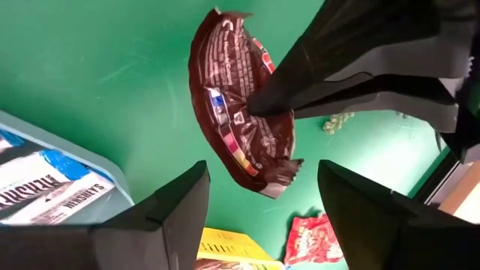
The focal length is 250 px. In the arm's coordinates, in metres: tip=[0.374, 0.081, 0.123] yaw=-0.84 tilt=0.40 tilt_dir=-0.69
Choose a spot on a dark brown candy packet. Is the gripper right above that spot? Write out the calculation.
Dark brown candy packet: at (238, 112)
Where the gripper would land: (262, 176)
Offset right in the image: about -0.005 m
Offset up in the image: about 0.026 m
Image right, in the arm's axes = (cos(yaw), sin(yaw)) = (cos(-0.84), sin(-0.84)) = (0.667, -0.745)
Image up, in the arm's axes = (-sin(yaw), cos(yaw)) = (0.745, 0.667)
Move = offset right * image right + offset up * image up = -0.005 * (0.667, -0.745) + 0.026 * (0.745, 0.667) = (0.016, 0.021) m
Goal = tip + move = (0.374, 0.081) + (0.016, 0.021) = (0.390, 0.102) m
Distance to move = sqrt(0.016^2 + 0.021^2) = 0.026 m
Lined up (within 0.02 m)? 0.026 >= 0.02, so no
